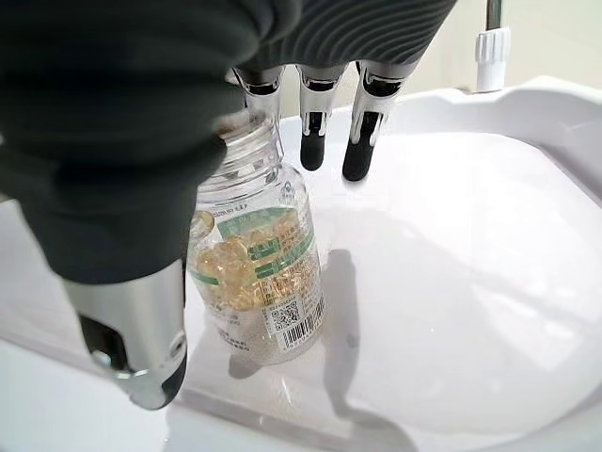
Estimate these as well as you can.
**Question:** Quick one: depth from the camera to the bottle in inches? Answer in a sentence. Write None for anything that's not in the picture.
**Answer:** The distance between the lens and the bottle is 4.4 inches.

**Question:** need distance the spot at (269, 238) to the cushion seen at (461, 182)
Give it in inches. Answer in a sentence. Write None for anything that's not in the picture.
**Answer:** None

